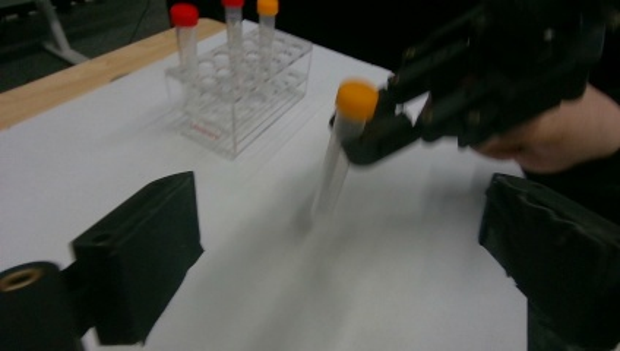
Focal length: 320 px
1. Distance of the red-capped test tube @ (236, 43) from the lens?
343 mm.
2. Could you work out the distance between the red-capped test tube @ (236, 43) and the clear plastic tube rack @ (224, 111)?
82 mm.
